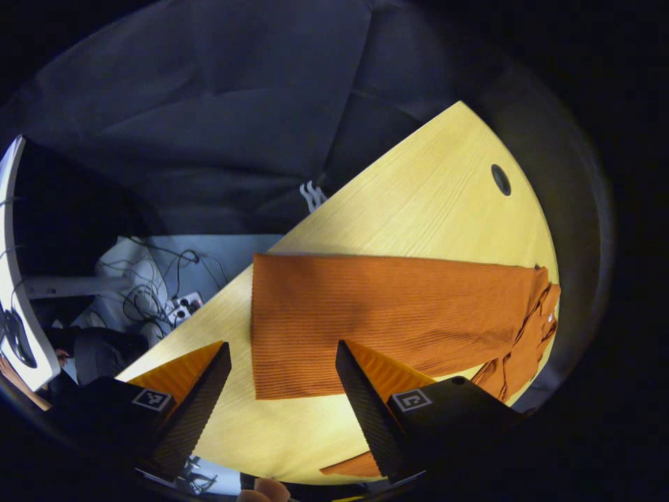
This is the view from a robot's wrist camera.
How far is the power strip at <171, 307> away from point <152, 272>?
7.0 inches
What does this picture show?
A gripper with two dark fingers is held over a light wooden table where a piece of orange ribbed fabric is spread out, with cables on the floor nearby.
Which one is more distant from the lens: point <395, 307> or point <152, 272>?
Point <152, 272>
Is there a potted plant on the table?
No, there is no potted plant on the table.
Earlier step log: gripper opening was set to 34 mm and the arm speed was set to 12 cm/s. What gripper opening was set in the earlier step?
34 mm
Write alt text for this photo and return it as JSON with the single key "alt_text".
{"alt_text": "Wide-angle view past two gripper fingers of an orange ribbed cloth lying on a light wooden table, with dark fabric behind it."}
What's the depth to the power strip at <171, 307>?
25.4 inches
how far away is point <202, 375> from the camera in this shot
3.1 inches
